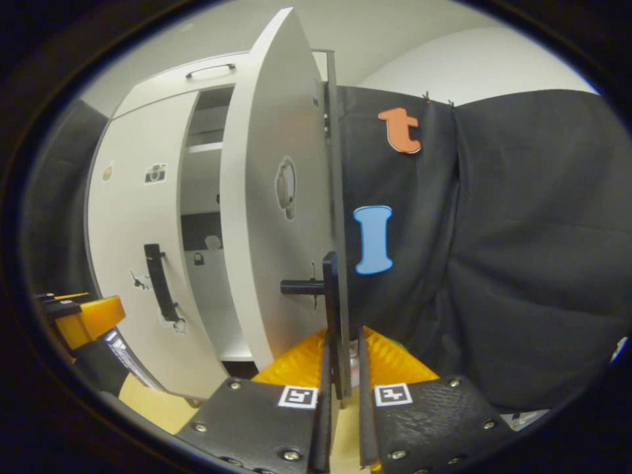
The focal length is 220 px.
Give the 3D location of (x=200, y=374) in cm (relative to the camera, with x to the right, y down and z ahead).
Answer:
(-26.1, 32.2, 30.9)

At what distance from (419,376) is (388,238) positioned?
2.515 feet

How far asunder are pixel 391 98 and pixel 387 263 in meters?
0.84

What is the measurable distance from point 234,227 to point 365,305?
0.84 m

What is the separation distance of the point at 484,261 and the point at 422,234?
316mm

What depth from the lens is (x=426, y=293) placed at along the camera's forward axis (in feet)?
2.84

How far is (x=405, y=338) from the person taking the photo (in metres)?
0.91

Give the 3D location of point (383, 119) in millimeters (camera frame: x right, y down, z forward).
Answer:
(262, -562, 727)

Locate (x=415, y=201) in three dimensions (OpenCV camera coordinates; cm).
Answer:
(40.2, -17.1, 78.9)

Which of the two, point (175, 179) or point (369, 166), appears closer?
point (175, 179)

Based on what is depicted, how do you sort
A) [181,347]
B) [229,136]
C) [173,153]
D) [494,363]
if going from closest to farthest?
1. [229,136]
2. [173,153]
3. [181,347]
4. [494,363]

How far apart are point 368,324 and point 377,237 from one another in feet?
1.44

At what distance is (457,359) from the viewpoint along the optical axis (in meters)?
0.76

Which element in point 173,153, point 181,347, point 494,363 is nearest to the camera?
point 173,153

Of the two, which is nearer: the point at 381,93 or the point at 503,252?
the point at 503,252

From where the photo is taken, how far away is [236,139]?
9.2 centimetres

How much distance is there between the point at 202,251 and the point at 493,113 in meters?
1.35

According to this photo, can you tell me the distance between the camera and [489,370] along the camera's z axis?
52.7cm

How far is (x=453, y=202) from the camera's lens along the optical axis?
0.79m

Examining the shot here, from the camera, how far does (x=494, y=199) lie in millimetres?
636

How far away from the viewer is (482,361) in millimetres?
581

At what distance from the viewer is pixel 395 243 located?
0.80 m

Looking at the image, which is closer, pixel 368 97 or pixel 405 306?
pixel 368 97
